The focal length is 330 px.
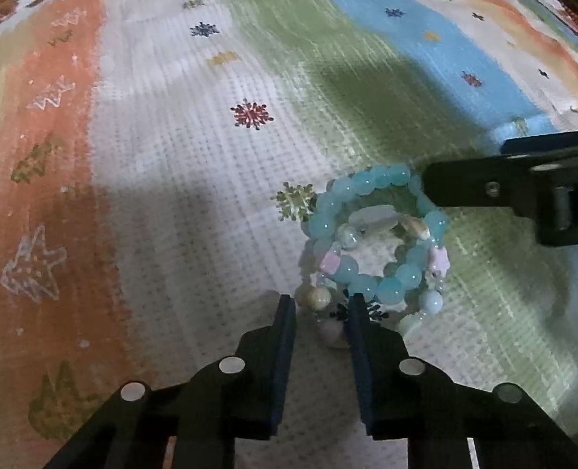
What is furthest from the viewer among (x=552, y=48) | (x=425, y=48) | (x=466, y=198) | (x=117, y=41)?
(x=552, y=48)

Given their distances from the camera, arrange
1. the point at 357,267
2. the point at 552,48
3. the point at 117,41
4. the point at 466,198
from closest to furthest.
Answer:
the point at 466,198 < the point at 357,267 < the point at 117,41 < the point at 552,48

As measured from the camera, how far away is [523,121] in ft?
0.661

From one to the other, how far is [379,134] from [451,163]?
0.225 feet

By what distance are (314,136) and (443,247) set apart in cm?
8.8

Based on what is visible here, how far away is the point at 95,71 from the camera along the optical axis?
18.3 centimetres

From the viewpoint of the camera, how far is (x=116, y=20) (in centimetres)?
22.0

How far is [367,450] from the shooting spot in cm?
9.9

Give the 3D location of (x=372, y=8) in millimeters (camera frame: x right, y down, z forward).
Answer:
(79, -229, 262)

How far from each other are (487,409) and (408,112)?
0.180 meters

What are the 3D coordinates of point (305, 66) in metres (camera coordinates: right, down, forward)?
(0.009, -0.113, 0.197)

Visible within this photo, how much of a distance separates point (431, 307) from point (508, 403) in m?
0.071

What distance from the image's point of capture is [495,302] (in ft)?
0.431

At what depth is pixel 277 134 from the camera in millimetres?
166

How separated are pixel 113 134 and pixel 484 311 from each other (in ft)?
0.695

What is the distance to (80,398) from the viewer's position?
3.84 inches

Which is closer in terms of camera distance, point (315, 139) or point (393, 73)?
point (315, 139)

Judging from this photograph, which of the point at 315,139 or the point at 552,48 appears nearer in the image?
the point at 315,139

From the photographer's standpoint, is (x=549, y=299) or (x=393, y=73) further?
(x=393, y=73)

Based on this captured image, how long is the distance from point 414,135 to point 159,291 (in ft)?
0.527

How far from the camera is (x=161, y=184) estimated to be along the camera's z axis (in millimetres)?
145

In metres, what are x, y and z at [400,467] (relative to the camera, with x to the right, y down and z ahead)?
(0.040, 0.090, 0.095)

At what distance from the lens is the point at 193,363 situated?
0.366 feet
